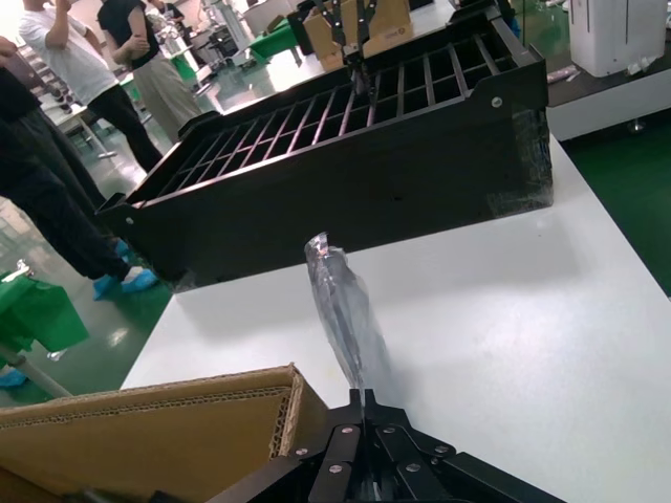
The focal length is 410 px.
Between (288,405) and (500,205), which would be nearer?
(288,405)

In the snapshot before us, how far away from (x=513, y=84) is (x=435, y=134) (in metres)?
0.09

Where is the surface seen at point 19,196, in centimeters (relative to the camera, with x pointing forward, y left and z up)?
(204.8, 158.3, 26.8)

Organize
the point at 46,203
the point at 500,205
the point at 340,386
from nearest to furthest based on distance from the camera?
the point at 340,386 → the point at 500,205 → the point at 46,203

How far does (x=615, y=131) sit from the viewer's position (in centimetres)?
160.9

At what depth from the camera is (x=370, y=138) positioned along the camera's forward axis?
45.6cm

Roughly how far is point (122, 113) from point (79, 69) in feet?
1.25

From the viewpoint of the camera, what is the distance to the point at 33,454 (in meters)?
0.30

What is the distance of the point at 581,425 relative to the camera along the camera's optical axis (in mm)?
288

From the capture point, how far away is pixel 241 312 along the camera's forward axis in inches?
21.66

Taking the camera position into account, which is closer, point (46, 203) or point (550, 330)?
point (550, 330)

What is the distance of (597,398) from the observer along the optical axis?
298mm

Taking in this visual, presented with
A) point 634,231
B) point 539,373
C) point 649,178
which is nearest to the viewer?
point 539,373

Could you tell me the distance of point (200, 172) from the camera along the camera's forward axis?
2.206 ft

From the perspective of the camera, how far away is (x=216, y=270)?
0.61 meters

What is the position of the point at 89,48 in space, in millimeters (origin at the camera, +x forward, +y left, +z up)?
(2950, 1770, 1459)

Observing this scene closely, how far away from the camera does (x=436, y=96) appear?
0.57 m

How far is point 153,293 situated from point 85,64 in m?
1.88

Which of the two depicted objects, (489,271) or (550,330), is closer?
(550,330)

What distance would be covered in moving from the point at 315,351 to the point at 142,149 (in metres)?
3.29

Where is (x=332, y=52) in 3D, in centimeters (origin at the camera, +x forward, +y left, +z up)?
(129.7, 0.2, 62.4)

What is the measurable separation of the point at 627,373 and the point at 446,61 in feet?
1.69

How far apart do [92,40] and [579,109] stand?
3.30 metres
